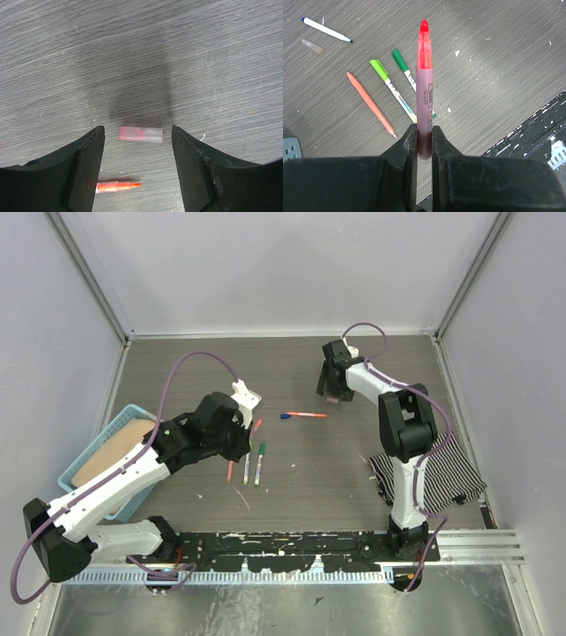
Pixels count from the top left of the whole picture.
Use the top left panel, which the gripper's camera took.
Prompt: What's the camera's distance to the spot at pixel x=190, y=80? Round it. Say it as you would aloud.
Response: Fourteen centimetres

Prompt: I need to know if the spot at pixel x=111, y=8 is closer than 10 centimetres to the camera. Yes or no?
Response: No

Prompt: From the camera's point of view, is the spot at pixel x=143, y=7 or the spot at pixel x=160, y=128 farther away?
Response: The spot at pixel x=160, y=128

Prompt: what depth is the spot at pixel x=243, y=147 at
Round it. Say it as you would aloud.
Response: Sixteen centimetres

Prompt: What is the direct line distance between the spot at pixel x=190, y=80 and the spot at pixel x=243, y=147? Round it. Say it as you would aloud.
Response: Eight centimetres

